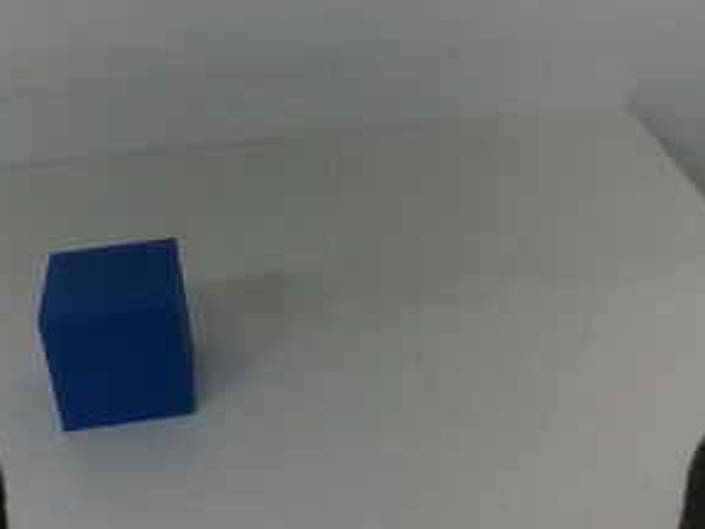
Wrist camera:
Operator: Judging from the image, how far is the point at (324, 209) from the point at (89, 322)? Give it in inches. Round it. Digits only.
Robot: 8
Operator: Judging from the image, how far is the point at (77, 104) from the point at (299, 204)? Give it in inches. Round it. Digits only.
Robot: 6
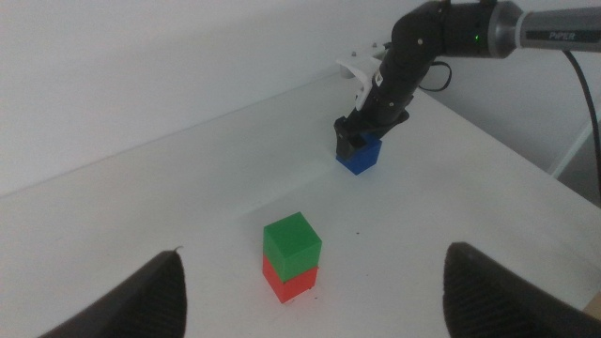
Operator: Judging from the image, how far is the point at (328, 106) from the point at (26, 145)? Give it in inches. Round it. Digits only.
Robot: 19
Operator: Judging from the image, how far is the point at (525, 109) from the point at (10, 166)? Give it in inches. Round it. Digits only.
Robot: 36
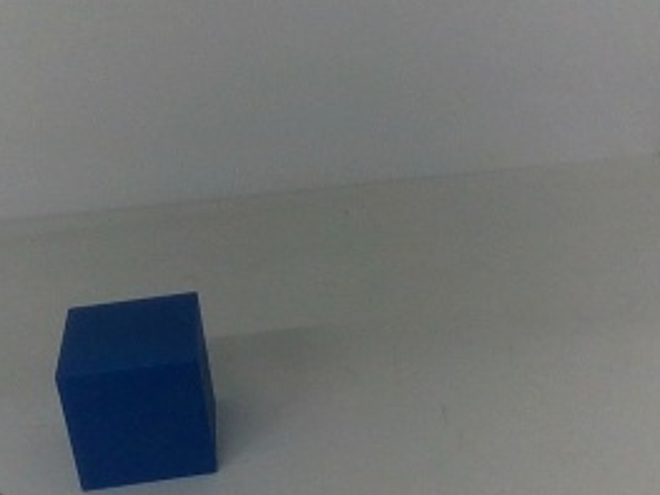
Operator: Judging from the image, how far is the point at (319, 322) from the point at (533, 365)? Give it in inches. Round it. Digits only.
Robot: 4
Operator: Judging from the image, how far is the point at (360, 320) from the point at (355, 483)? Give it in inches. Round it. Digits only.
Robot: 5
